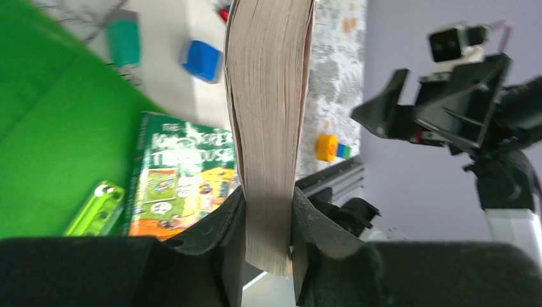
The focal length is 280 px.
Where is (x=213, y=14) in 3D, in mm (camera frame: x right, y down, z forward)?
(-83, -200, 385)

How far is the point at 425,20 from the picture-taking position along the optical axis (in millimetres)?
686

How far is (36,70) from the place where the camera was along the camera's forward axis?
252mm

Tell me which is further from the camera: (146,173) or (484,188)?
(484,188)

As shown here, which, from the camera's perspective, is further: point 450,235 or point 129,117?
point 450,235

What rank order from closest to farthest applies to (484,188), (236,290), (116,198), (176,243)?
(176,243) → (236,290) → (116,198) → (484,188)

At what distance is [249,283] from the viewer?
52.6cm

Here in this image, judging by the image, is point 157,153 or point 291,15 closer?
point 291,15

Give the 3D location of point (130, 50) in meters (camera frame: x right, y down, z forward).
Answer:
(-0.142, -0.106, 0.273)

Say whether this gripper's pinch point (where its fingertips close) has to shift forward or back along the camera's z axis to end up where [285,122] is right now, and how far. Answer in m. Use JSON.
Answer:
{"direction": "back", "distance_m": 0.045}

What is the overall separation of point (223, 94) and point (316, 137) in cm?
30.1

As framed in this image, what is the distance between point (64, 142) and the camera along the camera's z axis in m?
0.273

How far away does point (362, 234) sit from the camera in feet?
1.744

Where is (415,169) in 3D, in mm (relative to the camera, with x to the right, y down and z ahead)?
(404, 36, 773)

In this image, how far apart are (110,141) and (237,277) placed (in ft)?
0.889

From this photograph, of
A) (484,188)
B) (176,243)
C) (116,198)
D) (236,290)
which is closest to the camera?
(176,243)

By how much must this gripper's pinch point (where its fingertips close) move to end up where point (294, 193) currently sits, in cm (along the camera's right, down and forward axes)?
(1.2, -0.2, -2.3)

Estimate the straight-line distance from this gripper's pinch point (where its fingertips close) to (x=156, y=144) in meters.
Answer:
0.206

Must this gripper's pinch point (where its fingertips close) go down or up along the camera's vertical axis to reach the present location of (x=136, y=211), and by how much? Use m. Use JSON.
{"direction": "down", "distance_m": 0.042}

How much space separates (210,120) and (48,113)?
0.609ft

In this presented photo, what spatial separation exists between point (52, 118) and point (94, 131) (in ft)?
0.124

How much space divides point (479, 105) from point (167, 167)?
350mm

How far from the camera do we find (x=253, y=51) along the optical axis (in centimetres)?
9.6

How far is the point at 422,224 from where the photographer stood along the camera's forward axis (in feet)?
2.588

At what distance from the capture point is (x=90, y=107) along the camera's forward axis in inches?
11.24

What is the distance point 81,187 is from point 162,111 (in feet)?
0.399

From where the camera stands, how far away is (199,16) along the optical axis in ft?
1.215
